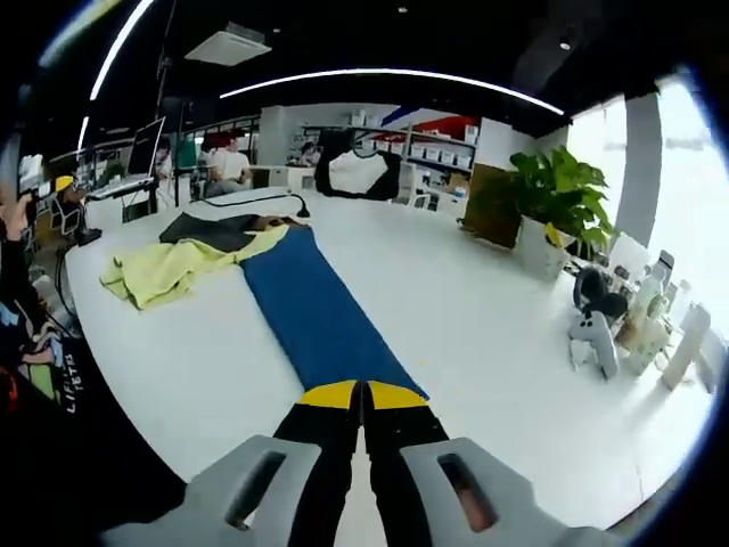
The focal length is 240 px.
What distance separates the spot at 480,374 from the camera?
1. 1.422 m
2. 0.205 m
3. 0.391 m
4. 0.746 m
2. 0.205 m
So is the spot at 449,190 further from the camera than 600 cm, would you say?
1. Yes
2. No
2. No
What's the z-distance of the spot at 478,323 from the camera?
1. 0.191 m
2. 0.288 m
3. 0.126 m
2. 0.288 m
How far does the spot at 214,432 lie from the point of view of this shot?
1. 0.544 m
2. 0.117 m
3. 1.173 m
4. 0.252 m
2. 0.117 m
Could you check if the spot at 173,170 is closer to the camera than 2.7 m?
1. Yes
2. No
1. Yes
